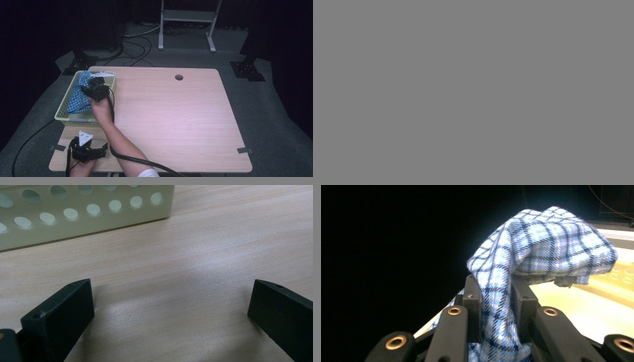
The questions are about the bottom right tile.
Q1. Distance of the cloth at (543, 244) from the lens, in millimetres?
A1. About 87 millimetres from the camera.

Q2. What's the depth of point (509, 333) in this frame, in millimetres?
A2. It's roughly 76 millimetres from the lens.

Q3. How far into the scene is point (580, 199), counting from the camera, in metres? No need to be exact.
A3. Roughly 1.17 metres.

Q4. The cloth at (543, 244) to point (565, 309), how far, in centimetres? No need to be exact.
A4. Just about 20 centimetres.

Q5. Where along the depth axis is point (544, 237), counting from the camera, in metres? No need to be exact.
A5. About 0.09 metres from the camera.

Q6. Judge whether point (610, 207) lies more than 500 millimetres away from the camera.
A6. Yes

